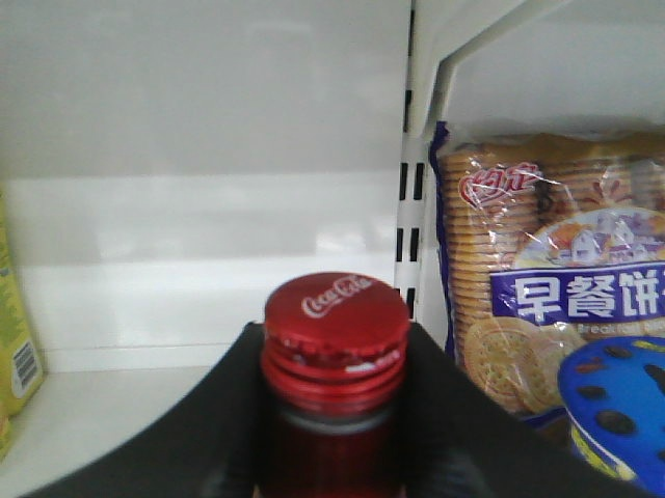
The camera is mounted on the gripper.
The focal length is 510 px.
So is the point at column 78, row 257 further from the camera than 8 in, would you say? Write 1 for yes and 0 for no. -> 1
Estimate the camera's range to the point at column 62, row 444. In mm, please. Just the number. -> 324
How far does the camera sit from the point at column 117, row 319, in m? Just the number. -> 0.380
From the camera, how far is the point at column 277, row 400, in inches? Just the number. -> 3.4
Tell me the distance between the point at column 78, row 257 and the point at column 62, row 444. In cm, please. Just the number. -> 12.1
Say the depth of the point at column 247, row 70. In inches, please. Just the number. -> 12.8
